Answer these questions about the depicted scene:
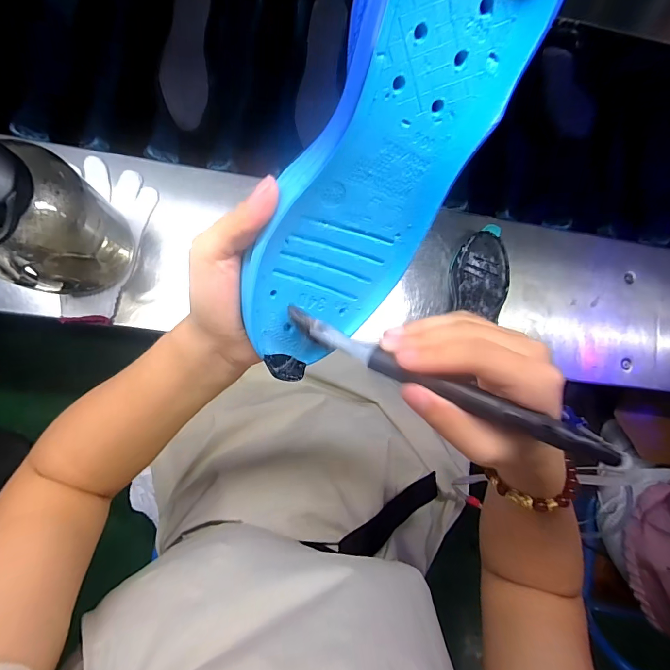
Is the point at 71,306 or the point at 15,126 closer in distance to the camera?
the point at 71,306

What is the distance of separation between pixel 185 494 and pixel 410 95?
426 millimetres

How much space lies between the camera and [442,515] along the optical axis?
1.745ft

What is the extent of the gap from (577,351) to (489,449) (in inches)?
20.26

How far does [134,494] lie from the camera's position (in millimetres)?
564

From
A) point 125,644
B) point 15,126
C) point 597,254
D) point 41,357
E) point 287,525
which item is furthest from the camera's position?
point 41,357

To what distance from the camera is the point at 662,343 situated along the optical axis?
64.3 centimetres

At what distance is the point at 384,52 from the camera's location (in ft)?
0.522

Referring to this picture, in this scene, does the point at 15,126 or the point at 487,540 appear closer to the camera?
the point at 487,540

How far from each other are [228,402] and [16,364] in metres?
1.173

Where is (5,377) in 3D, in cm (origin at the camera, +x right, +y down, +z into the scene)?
(-106.2, 13.7, 121.8)

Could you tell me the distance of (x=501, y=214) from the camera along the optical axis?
644mm

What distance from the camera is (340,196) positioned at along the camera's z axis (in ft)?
0.654

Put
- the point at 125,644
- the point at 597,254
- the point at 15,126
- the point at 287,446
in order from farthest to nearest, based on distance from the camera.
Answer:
the point at 597,254 → the point at 15,126 → the point at 287,446 → the point at 125,644

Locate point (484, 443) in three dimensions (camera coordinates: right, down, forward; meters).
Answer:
(0.079, 0.057, 0.198)

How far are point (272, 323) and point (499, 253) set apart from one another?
45.7cm

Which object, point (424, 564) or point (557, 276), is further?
point (557, 276)

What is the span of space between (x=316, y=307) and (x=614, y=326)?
611mm

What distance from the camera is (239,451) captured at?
0.438 m

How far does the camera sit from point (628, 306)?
2.051ft

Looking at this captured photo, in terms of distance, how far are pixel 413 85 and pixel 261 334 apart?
5.77 inches

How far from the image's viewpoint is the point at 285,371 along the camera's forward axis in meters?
0.232

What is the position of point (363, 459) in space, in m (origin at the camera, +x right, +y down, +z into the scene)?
(0.033, 0.145, 0.440)
